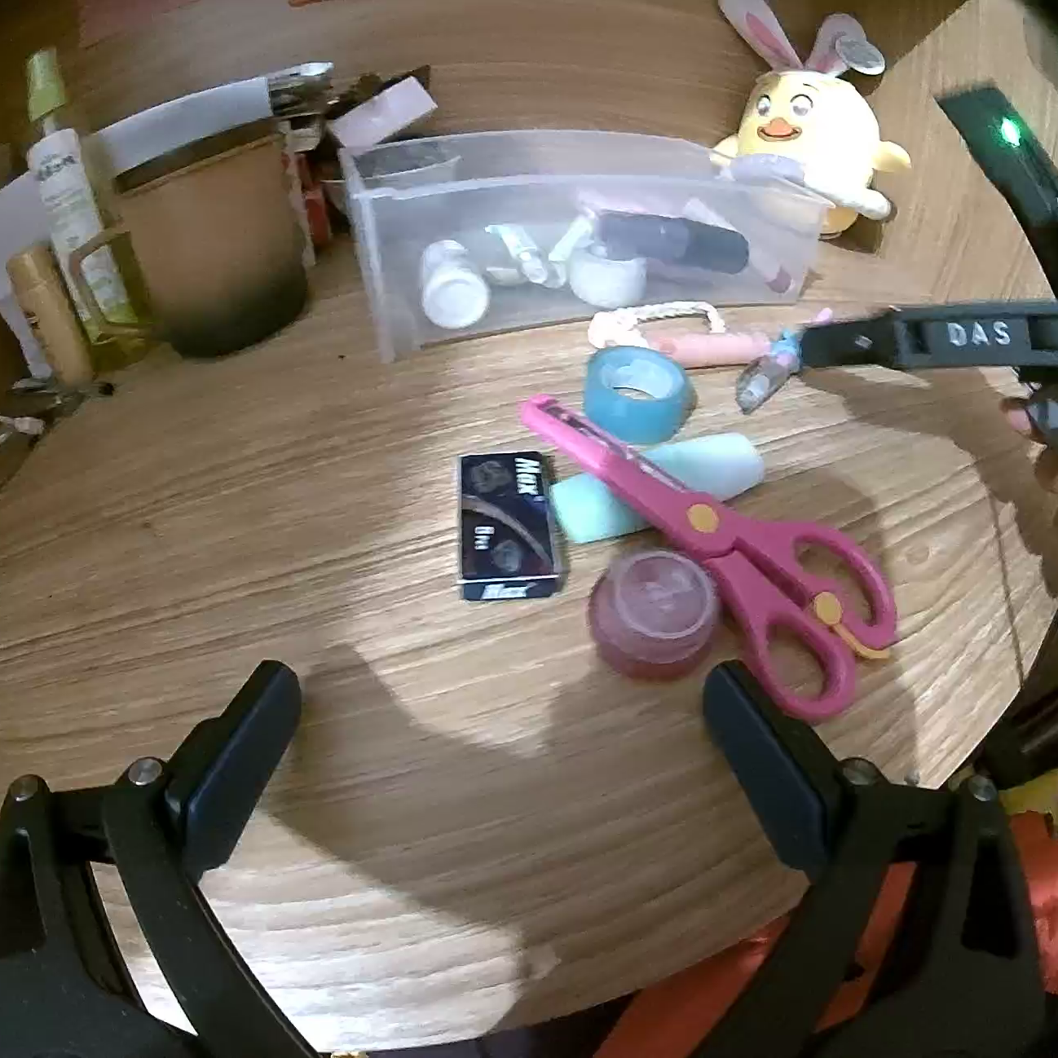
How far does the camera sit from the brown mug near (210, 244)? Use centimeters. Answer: 17.5 cm
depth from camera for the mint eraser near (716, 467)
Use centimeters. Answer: 14.6 cm
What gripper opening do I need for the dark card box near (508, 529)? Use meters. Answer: 0.028 m
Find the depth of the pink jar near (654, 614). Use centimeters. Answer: 11.4 cm
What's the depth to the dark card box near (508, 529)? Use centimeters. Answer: 14.0 cm
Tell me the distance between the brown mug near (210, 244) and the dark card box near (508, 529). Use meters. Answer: 0.192 m
